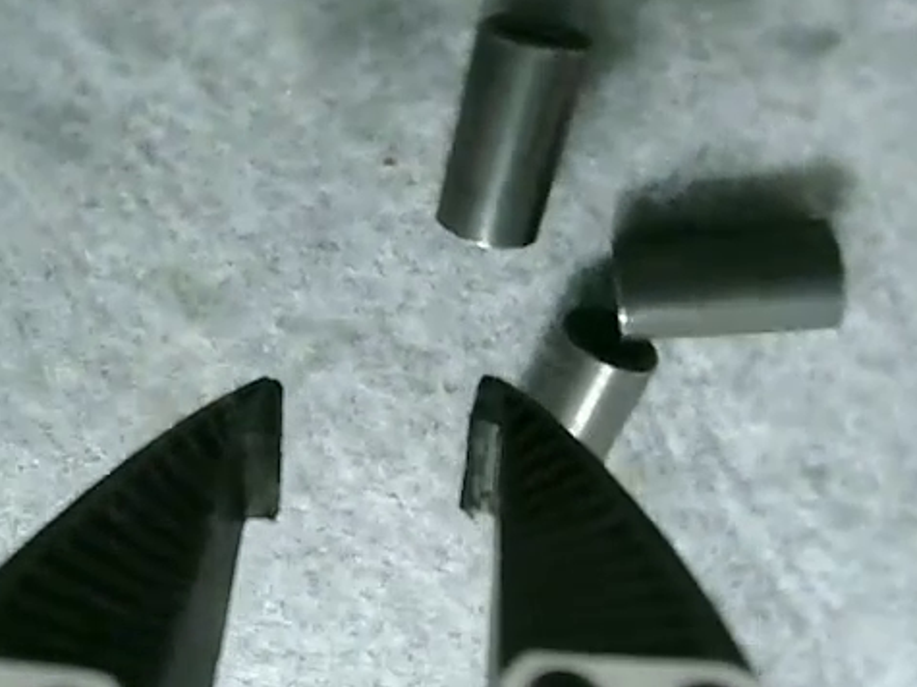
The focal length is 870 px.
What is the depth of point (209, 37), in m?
0.149
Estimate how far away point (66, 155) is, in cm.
16.2
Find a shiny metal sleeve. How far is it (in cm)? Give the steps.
Pixel: (526, 74)
Opposite edges: (486, 246), (535, 30)
Size in the image = sqrt((535 - 486)**2 + (246 - 30)**2) = 221 px
Actual size ~ 3.4 cm
Distance from the camera = focal length * actual size / size in the image = 870 * 3.4 / 221 = 13.4 cm
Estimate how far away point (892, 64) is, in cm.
13.3
